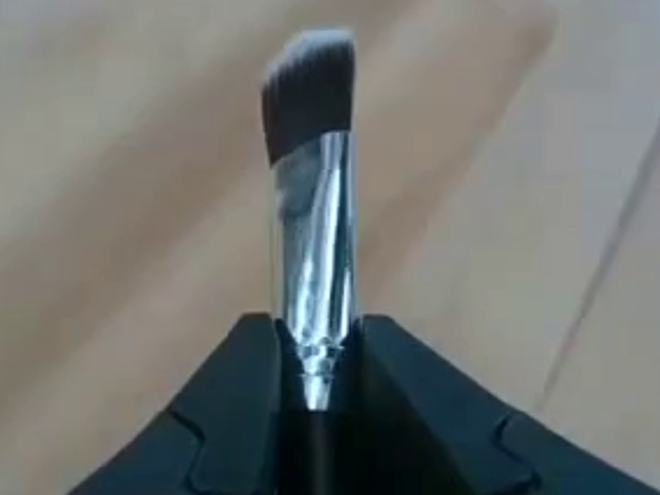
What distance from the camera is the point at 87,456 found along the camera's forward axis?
0.150 meters

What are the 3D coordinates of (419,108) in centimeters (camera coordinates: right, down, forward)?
(2.7, -4.3, 23.4)

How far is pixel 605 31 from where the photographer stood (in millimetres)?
278

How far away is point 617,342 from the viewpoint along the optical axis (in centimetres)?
19.4

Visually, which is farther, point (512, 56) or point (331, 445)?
point (512, 56)

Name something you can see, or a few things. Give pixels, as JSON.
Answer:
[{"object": "makeup brush", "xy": [312, 196]}]

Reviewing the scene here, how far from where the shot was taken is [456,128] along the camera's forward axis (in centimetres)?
23.1

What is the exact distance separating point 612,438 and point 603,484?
12.2 cm

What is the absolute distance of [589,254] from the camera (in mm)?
210

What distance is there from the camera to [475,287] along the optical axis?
0.196 meters

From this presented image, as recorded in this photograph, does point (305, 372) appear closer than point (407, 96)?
Yes

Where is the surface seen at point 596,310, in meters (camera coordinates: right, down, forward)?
(0.067, 0.016, 0.199)

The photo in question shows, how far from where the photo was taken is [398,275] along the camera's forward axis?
0.193m

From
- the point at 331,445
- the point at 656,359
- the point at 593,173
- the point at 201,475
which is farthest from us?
the point at 593,173

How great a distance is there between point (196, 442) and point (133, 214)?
12.9cm

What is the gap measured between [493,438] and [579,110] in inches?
7.75

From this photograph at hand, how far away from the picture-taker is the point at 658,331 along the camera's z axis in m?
0.198

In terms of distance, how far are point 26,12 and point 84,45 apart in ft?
0.081
